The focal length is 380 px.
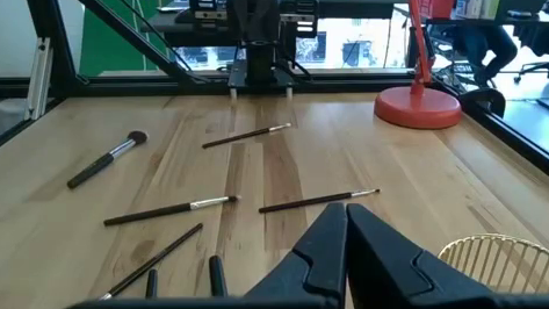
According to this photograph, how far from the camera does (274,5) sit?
0.522 meters

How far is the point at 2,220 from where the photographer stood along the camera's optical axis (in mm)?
406

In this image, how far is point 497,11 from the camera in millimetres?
2206

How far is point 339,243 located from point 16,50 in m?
3.541

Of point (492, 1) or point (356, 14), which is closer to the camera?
point (356, 14)

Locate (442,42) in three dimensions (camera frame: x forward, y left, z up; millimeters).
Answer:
(3049, -1431, 954)

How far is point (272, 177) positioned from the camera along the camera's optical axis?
0.469m

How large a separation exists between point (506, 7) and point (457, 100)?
215.3cm

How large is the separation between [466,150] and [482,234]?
19.6cm

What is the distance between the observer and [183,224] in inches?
15.34

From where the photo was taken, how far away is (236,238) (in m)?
0.368

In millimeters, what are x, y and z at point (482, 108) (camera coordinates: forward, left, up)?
(616, -361, 80)

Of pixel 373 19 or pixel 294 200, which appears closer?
pixel 294 200

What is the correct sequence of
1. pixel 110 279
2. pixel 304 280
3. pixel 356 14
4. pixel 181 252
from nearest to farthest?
1. pixel 304 280
2. pixel 110 279
3. pixel 181 252
4. pixel 356 14

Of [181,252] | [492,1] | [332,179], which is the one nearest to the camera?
[181,252]

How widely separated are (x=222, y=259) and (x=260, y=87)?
17.80 inches

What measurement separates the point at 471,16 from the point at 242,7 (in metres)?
2.186

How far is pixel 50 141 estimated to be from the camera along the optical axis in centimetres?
57.2

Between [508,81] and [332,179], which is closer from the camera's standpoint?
[332,179]

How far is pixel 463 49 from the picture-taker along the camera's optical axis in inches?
112.78

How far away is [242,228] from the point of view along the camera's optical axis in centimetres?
38.0

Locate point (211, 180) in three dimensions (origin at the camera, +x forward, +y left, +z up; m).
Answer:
(0.464, 0.074, -0.031)

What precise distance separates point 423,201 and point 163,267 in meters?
0.276
